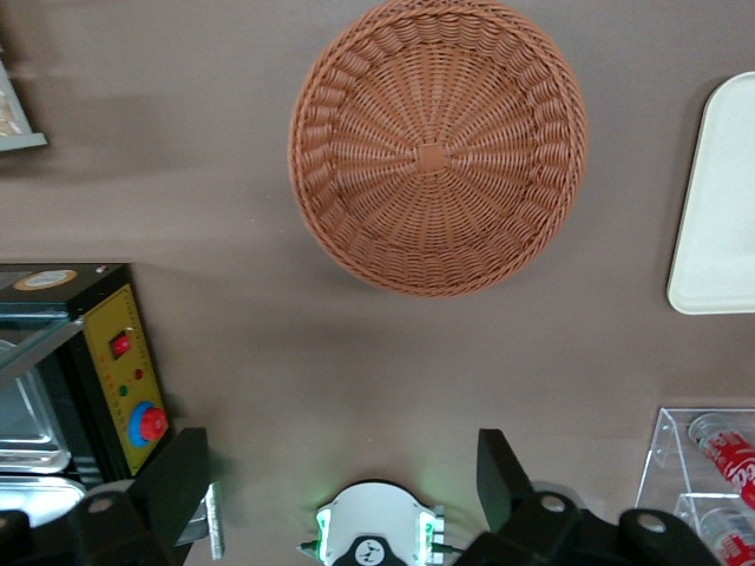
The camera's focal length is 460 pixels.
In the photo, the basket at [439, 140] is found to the right of the gripper.
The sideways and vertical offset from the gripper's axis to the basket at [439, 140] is 7.6 cm to the right and 15.4 cm up.
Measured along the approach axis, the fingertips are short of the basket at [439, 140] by 35.0 cm.
